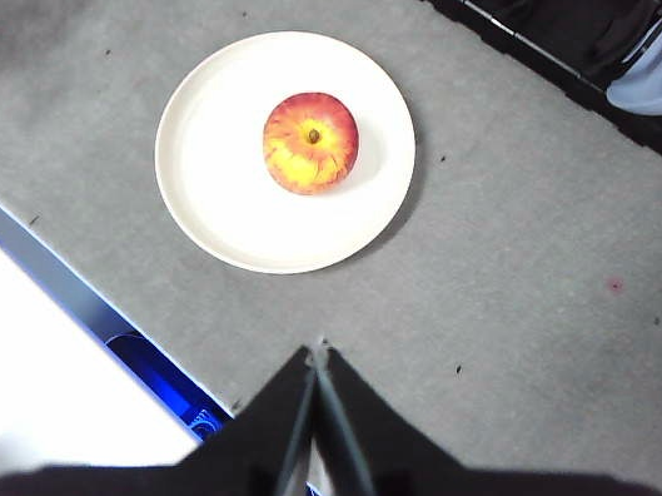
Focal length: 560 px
[request] What's the range from the camera to the spot at (150, 278)?
[reply] The estimated depth of the spot at (150, 278) from the camera is 43.4 centimeters.
[request] Length of the straight line joining the plate at (225, 202) and the spot at (617, 390)? It may not be in the frame, in which case answer 'None'.
[reply] The vector from the plate at (225, 202) to the spot at (617, 390) has a length of 31.9 centimeters.
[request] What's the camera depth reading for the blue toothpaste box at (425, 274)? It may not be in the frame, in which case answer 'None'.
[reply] None
